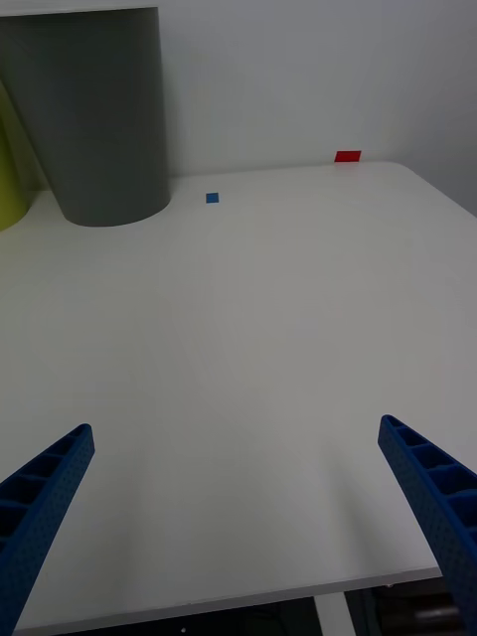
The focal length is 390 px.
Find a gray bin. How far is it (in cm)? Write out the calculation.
Location: (93, 120)
Edges: (22, 123), (164, 114)
Size in the image = √((164 - 22)² + (123 - 114)²) = 142 px
Real size ≈ 15.7 cm
Distance from the camera = focal length × real size / size in the image = 390 × 15.7 / 142 = 43.1 cm
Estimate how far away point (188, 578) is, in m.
0.192
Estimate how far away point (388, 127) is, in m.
0.595
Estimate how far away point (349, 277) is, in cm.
38.8
